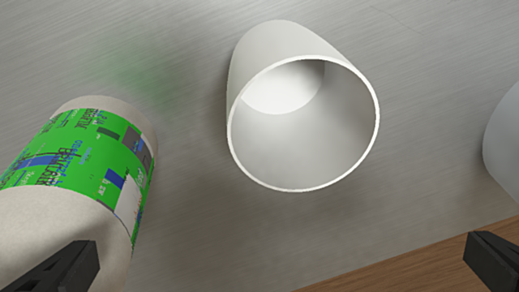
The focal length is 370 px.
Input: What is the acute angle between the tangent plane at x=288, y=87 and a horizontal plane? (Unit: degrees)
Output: Roughly 0°
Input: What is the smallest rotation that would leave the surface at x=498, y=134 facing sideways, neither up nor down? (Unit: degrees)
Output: Roughly 3°
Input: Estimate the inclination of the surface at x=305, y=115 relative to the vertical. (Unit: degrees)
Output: Roughly 5°
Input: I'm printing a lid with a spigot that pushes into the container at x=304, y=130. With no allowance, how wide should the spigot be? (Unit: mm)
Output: Roughly 49 millimetres
